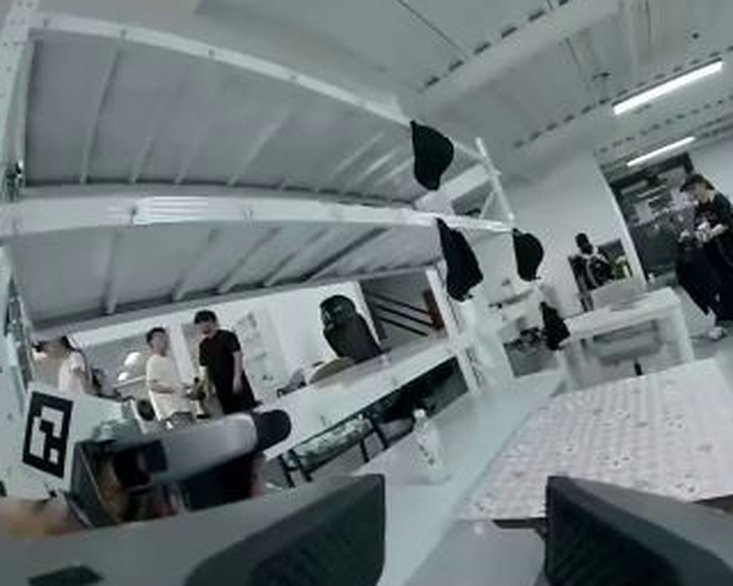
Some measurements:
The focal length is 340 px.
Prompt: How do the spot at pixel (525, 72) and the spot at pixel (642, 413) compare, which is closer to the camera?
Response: spot at pixel (642, 413)

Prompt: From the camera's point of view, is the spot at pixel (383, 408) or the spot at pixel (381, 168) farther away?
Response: spot at pixel (383, 408)

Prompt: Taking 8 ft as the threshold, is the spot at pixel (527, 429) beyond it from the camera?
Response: No

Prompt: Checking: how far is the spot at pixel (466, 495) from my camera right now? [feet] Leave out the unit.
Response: 2.6

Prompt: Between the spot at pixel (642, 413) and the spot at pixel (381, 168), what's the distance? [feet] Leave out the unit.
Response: 4.9

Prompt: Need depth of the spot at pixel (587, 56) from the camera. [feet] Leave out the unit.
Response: 7.9

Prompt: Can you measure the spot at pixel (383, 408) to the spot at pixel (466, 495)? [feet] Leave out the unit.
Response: 4.4

